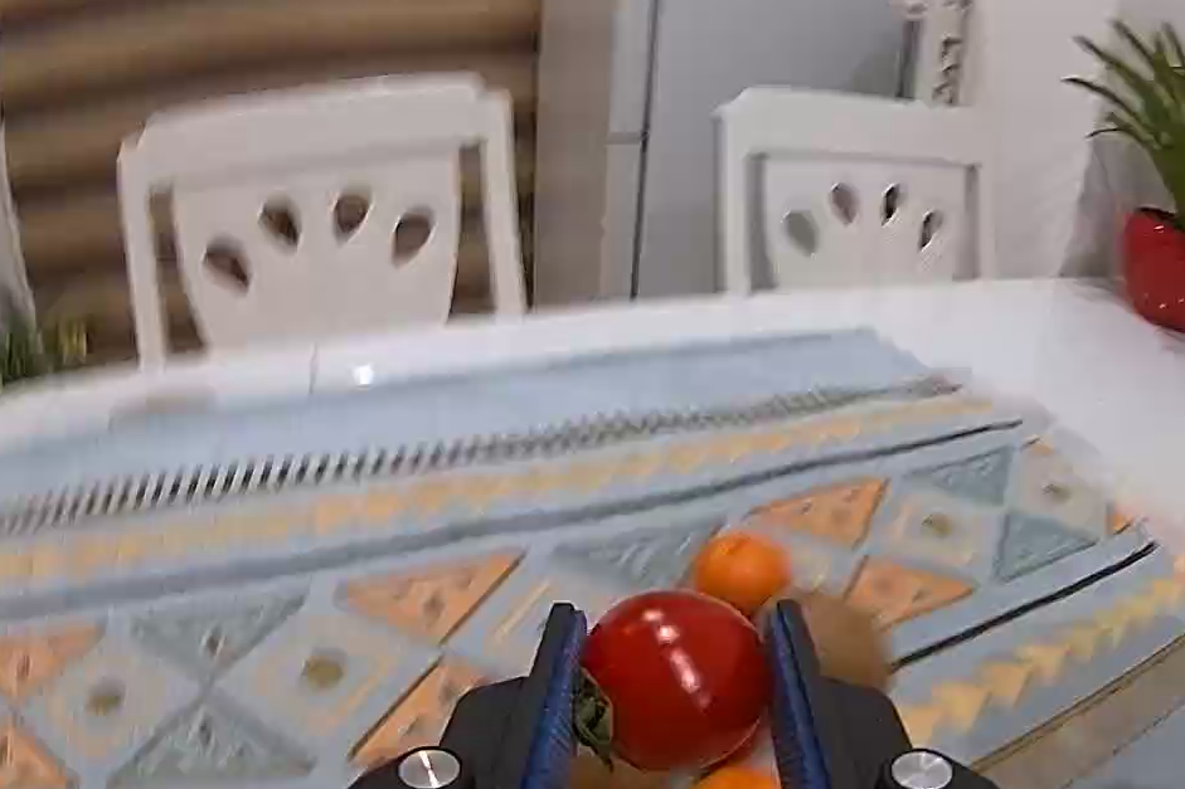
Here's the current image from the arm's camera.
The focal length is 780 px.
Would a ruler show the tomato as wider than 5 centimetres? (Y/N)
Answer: N.
